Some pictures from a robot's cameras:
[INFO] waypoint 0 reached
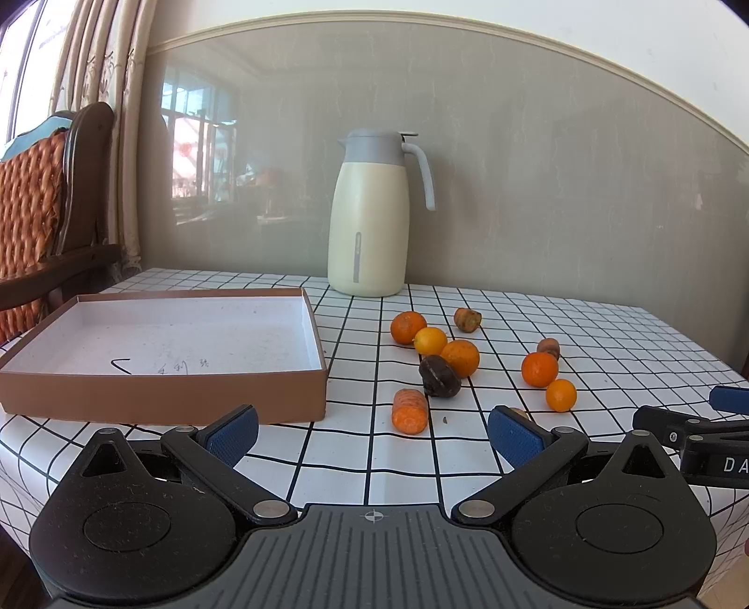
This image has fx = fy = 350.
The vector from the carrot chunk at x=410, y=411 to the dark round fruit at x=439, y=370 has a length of 57 mm.
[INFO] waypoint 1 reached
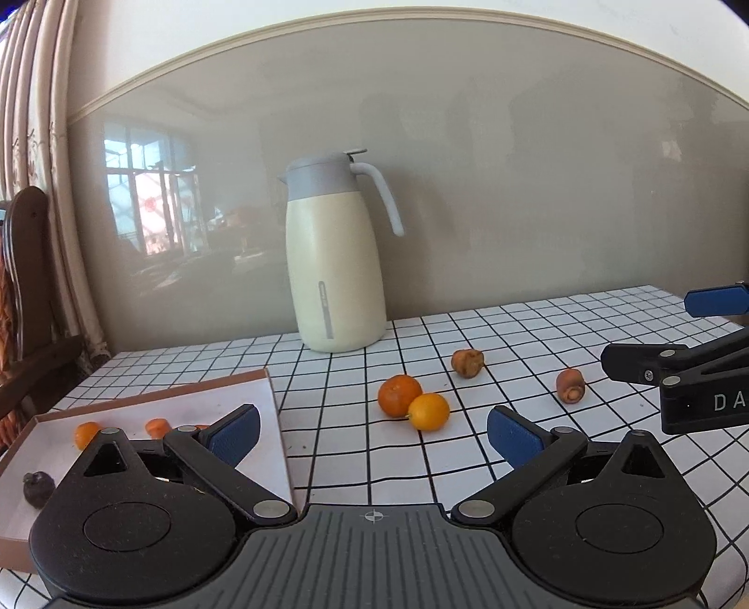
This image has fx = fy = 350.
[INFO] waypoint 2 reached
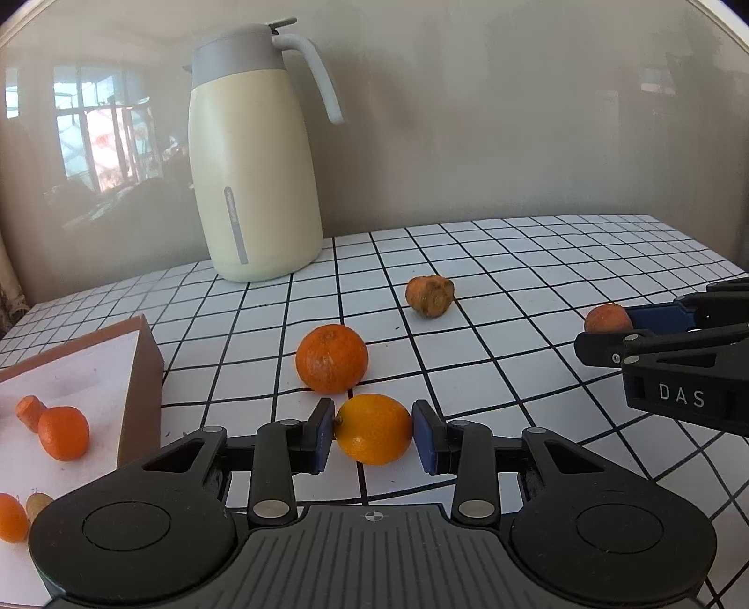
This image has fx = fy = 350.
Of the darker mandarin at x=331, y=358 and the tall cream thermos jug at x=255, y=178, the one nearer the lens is the darker mandarin.
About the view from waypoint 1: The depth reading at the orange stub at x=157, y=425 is 295 mm.
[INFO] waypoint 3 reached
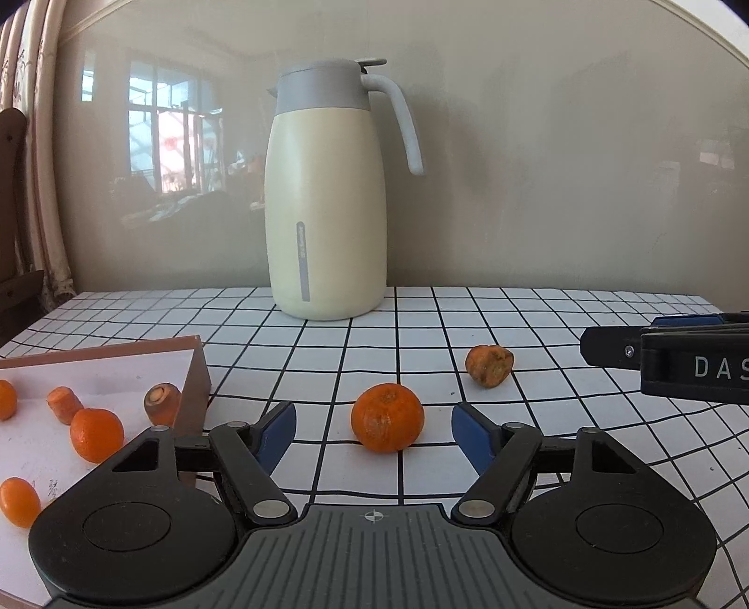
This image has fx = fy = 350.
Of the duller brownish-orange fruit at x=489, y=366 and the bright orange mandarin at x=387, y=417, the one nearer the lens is the bright orange mandarin.
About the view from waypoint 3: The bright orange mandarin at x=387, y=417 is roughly 43 mm across.
